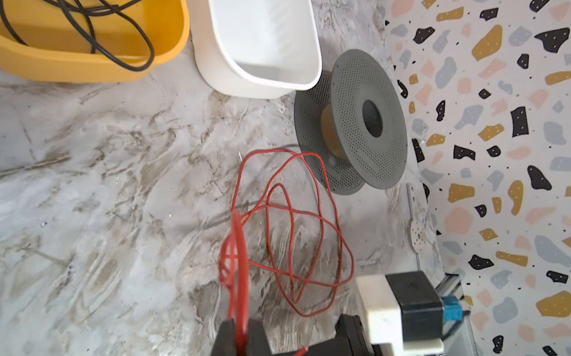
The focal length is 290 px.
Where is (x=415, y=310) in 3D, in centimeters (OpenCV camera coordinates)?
(7.7, 7.5, 18.8)

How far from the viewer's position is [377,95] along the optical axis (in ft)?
1.544

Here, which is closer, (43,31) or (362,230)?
(43,31)

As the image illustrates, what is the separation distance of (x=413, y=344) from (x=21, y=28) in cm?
36.3

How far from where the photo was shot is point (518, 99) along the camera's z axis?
636 millimetres

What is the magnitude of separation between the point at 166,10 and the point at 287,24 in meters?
0.195

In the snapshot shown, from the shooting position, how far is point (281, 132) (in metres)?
0.404

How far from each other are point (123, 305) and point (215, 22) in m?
0.254

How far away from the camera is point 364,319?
0.195 m

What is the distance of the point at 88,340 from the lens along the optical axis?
8.27 inches

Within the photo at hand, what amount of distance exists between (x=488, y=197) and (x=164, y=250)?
691mm

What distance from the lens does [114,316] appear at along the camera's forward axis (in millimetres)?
225

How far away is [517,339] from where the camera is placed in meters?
0.699

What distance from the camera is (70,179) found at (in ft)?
0.712

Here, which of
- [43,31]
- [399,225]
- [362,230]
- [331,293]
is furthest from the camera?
[399,225]

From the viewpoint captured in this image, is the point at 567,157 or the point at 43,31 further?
the point at 567,157

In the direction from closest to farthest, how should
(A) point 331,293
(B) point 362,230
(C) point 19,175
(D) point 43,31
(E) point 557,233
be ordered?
1. (C) point 19,175
2. (D) point 43,31
3. (A) point 331,293
4. (B) point 362,230
5. (E) point 557,233

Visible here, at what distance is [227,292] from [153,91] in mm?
212

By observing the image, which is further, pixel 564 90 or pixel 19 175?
pixel 564 90

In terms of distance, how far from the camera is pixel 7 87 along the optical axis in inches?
7.73

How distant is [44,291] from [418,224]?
624 millimetres

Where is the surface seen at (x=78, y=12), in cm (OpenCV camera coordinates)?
(-18.6, -13.9, 23.5)

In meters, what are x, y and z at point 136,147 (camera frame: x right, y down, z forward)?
(-0.144, -0.027, 0.260)
